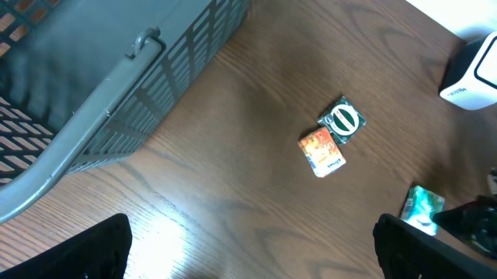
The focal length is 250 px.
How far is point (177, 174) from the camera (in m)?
0.419
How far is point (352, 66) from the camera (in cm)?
49.3
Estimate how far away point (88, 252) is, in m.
0.074
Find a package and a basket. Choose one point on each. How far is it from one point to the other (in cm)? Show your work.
Package: pixel (318, 146), depth ~ 42.8 cm
Basket: pixel (83, 108), depth ~ 17.1 cm
Offset in the image plane ~ 23.3 cm
Depth offset = 42.8 - 17.1 = 25.7 cm
Straight-line distance = sqrt(offset in the image plane**2 + depth offset**2) = sqrt(23.3**2 + 25.7**2) = 34.7 cm
